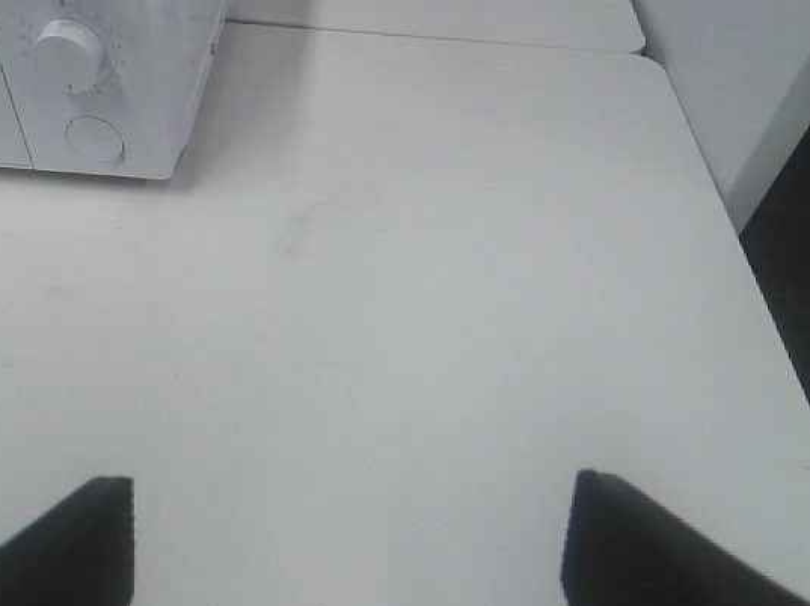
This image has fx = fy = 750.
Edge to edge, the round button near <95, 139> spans 3.5cm.
